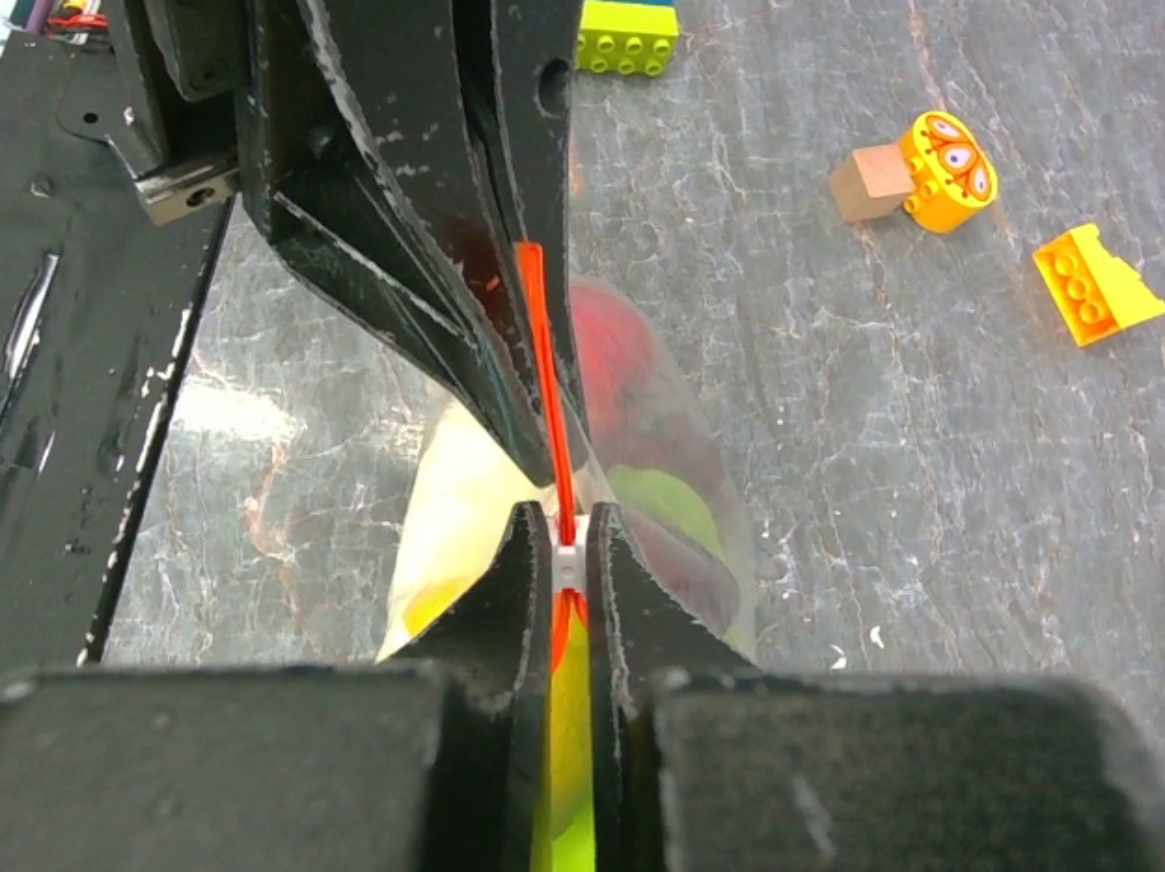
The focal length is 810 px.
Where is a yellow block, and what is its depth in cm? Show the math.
Pixel: (1106, 302)
Endpoints: (1071, 229), (1123, 328)
Apparent size = sqrt((1123 - 1071)^2 + (328 - 229)^2) = 112 px
Real size: about 6.4 cm
Depth = focal length * real size / apparent size = 810 * 6.4 / 112 = 46.3 cm
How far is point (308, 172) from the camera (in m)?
0.149
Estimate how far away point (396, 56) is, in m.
0.108
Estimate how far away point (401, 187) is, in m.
0.122
